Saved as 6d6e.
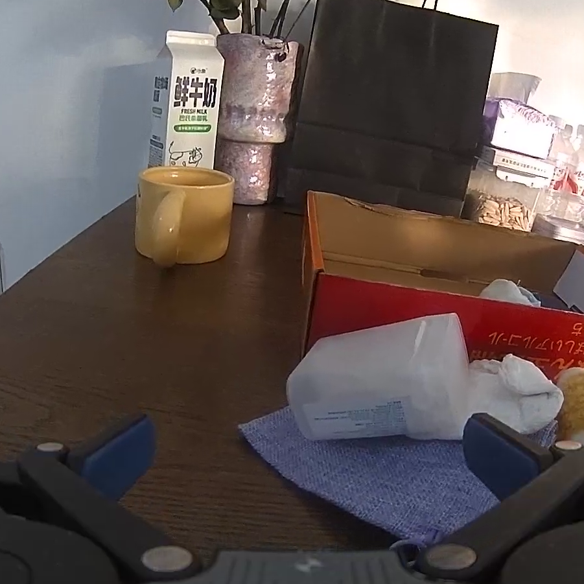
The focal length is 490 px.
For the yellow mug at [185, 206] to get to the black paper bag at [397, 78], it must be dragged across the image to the right.
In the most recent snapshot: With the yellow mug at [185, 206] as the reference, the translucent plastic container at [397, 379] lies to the right in the picture.
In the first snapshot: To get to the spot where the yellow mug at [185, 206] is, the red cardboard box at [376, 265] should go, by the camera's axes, 18.2 cm left, 4.6 cm up and 10.0 cm back.
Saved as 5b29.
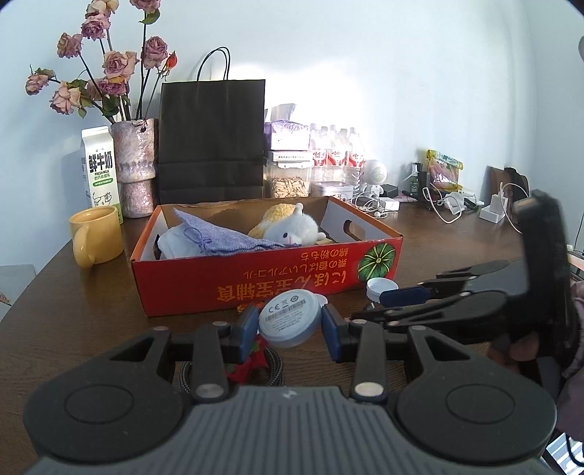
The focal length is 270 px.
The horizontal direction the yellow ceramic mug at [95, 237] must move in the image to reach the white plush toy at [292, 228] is right.
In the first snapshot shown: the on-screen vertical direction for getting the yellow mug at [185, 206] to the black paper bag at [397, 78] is up
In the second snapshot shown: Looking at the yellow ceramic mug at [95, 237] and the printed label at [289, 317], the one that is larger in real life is the yellow ceramic mug.
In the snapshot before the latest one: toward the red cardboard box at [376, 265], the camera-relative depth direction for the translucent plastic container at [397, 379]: farther
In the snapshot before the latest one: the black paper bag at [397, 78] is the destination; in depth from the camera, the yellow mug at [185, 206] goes farther
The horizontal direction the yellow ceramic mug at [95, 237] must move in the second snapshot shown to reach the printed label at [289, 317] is right.
